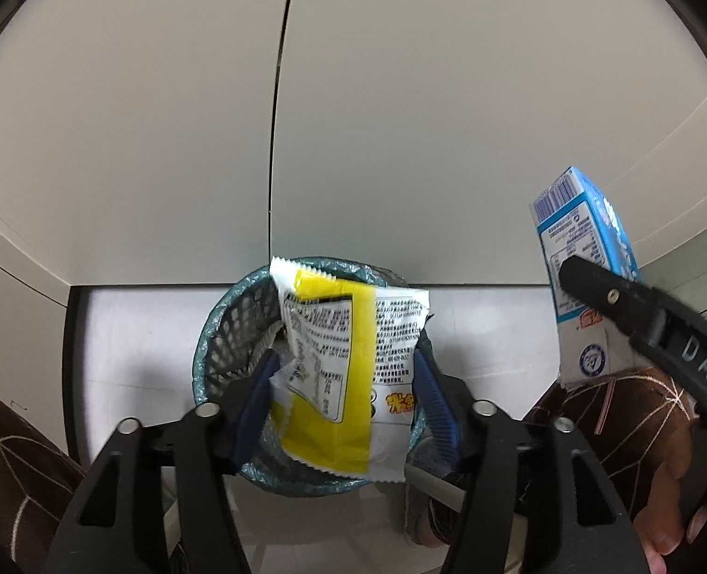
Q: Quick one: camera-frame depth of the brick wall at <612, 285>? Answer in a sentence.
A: I don't see the brick wall anywhere in the frame.
